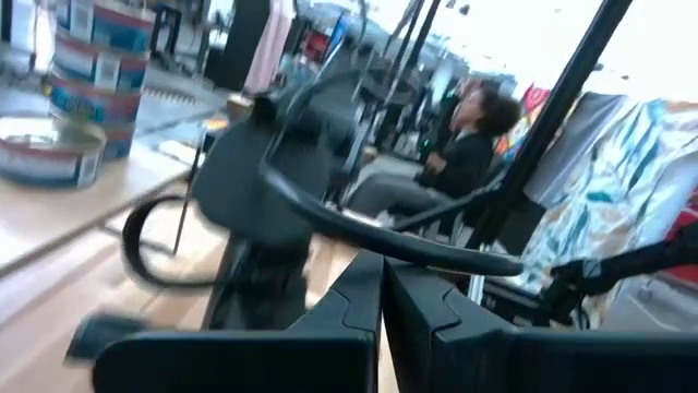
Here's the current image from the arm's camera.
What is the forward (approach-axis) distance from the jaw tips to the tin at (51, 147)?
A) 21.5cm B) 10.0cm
A
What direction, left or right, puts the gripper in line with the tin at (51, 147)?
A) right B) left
B
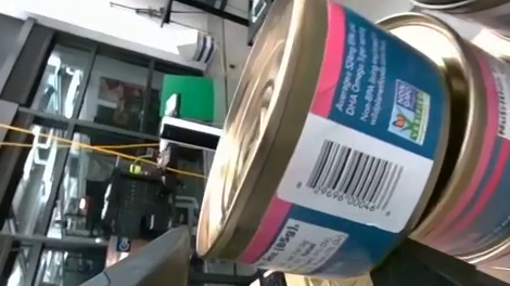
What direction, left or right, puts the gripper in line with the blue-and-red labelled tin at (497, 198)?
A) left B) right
B
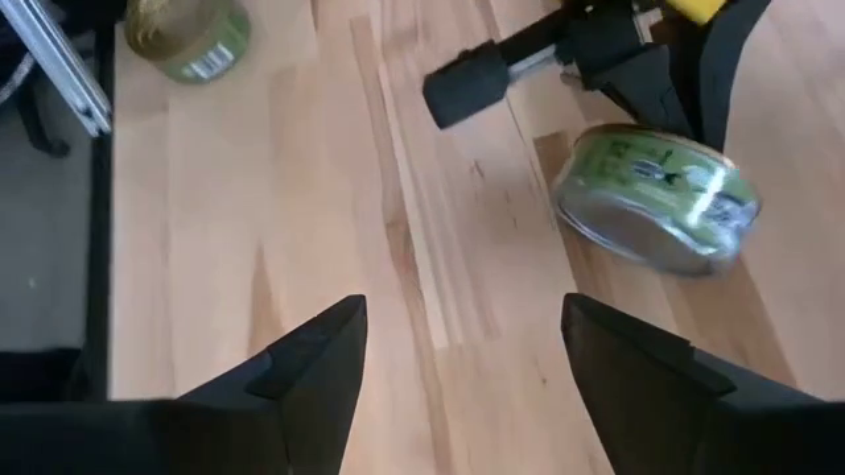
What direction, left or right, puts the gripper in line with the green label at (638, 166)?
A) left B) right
B
